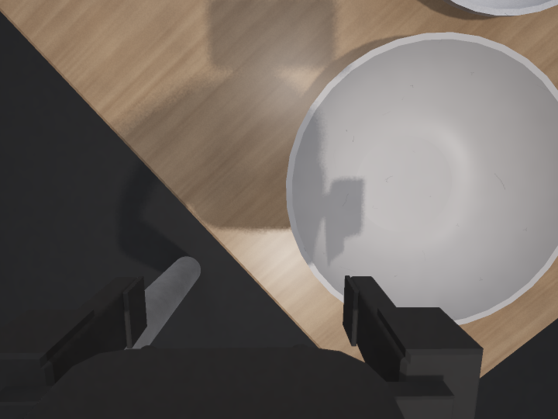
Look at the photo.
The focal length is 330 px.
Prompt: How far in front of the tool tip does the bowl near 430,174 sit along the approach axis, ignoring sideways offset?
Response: about 73 mm

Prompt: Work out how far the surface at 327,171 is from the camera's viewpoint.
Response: about 196 mm

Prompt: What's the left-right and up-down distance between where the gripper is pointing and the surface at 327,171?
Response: 44 mm right and 49 mm up

